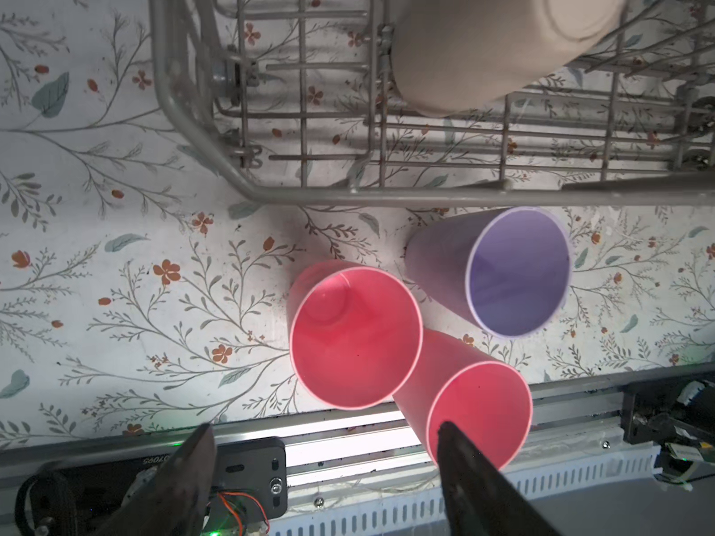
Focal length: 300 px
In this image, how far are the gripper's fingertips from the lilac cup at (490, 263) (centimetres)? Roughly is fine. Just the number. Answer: 20
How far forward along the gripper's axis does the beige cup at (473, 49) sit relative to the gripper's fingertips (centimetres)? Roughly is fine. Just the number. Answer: 12
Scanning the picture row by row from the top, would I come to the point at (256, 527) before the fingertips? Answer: no
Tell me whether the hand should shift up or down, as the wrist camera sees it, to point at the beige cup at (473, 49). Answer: up
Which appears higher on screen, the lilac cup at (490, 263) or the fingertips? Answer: the lilac cup at (490, 263)
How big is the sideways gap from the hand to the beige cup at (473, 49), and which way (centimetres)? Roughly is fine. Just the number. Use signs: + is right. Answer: +8
